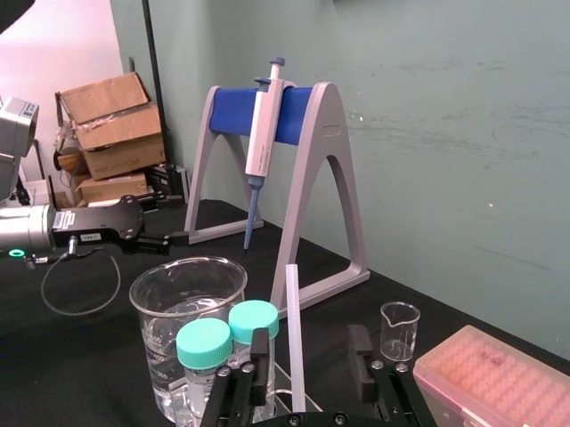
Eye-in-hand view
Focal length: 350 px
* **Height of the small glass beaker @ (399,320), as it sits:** 5.0 centimetres
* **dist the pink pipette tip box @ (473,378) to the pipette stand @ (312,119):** 28.6 centimetres
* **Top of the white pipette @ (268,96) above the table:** 27.4 centimetres
